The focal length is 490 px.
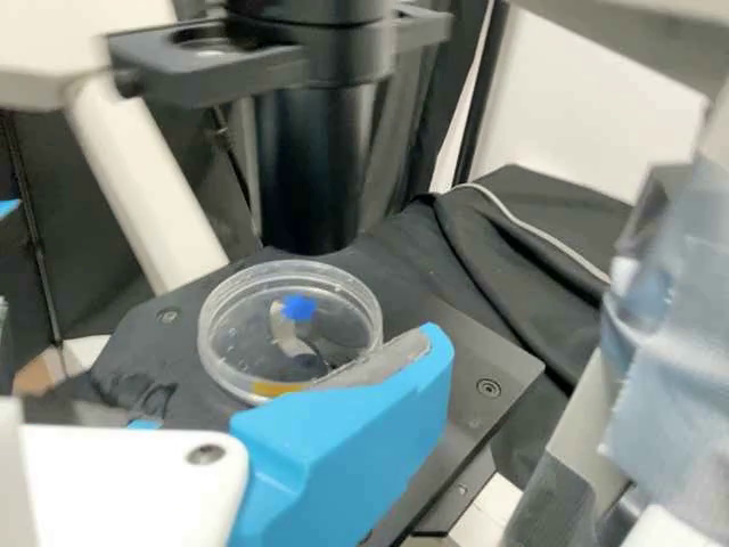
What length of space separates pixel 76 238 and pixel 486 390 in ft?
2.650

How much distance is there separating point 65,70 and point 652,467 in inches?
13.77

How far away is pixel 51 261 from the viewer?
835mm

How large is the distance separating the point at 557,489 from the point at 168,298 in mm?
224

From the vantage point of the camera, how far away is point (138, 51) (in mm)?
141

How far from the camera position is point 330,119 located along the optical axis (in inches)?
6.81

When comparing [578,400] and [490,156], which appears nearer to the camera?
[578,400]

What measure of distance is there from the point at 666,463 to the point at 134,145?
32.2cm

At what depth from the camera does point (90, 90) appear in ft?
1.011

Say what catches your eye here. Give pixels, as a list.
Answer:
- clear round petri dish [289,325]

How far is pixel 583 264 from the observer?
0.620 m

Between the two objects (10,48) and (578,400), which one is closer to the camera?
(578,400)

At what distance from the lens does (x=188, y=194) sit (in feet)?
1.100

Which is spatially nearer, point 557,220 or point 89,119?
point 89,119

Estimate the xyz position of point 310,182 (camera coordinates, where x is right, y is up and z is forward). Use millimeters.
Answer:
(-22, 34, 185)

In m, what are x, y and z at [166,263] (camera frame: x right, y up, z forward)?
(-0.127, 0.006, 0.313)

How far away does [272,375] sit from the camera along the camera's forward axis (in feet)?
0.821

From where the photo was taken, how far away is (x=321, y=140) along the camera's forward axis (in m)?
0.177
